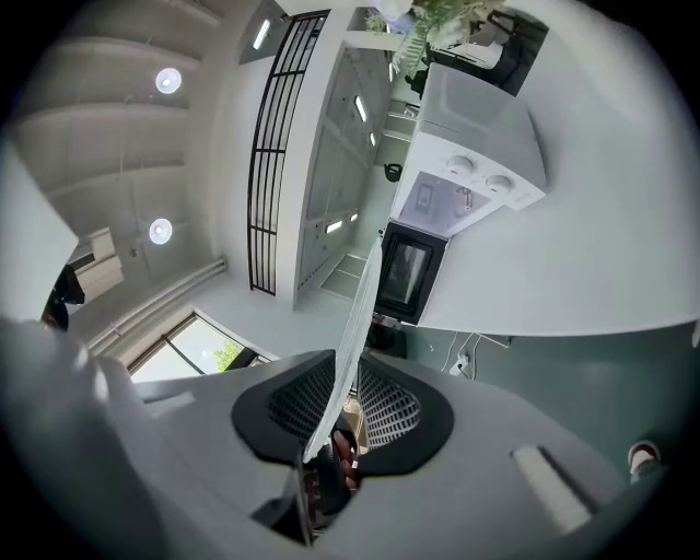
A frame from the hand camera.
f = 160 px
What's the distance from my viewpoint to the spot at (406, 197)? [centimetres] Leave out the unit. Answer: 41
Is the spot at (291, 216) more in the foreground than the spot at (482, 233)? (Y/N) Answer: N.
Estimate the camera's range to the spot at (267, 217). [centimetres] Leave out the unit. Answer: 296
I want to know how far the spot at (291, 131) is from the camera. [centimetres] Leave out the unit. Answer: 202
